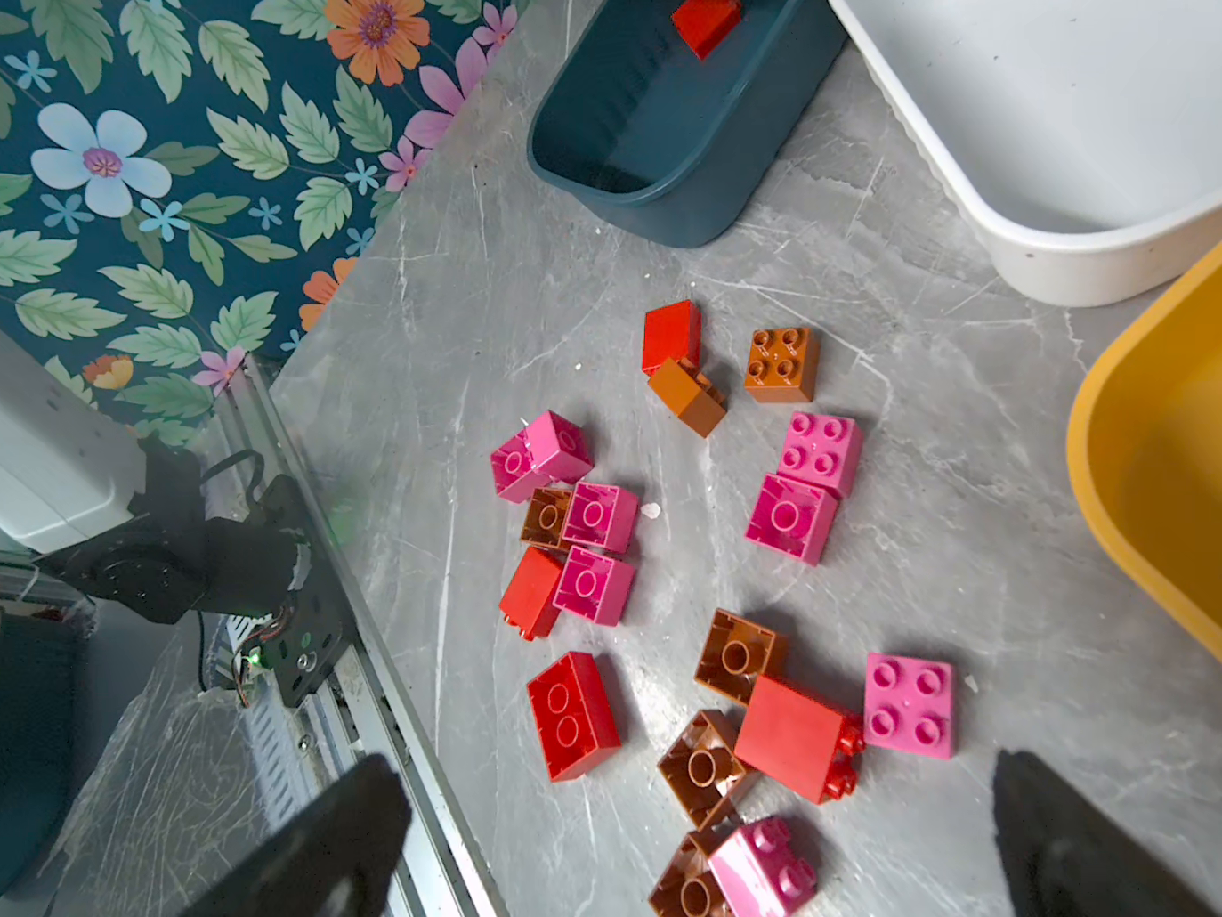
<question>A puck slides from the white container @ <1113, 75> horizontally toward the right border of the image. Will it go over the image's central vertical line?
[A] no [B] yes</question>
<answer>[A] no</answer>
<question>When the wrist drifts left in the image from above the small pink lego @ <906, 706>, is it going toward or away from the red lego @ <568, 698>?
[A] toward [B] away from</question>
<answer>[A] toward</answer>
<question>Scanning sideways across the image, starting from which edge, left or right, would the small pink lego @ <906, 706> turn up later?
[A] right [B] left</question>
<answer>[B] left</answer>
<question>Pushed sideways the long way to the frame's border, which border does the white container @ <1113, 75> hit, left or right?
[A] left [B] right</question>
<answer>[A] left</answer>
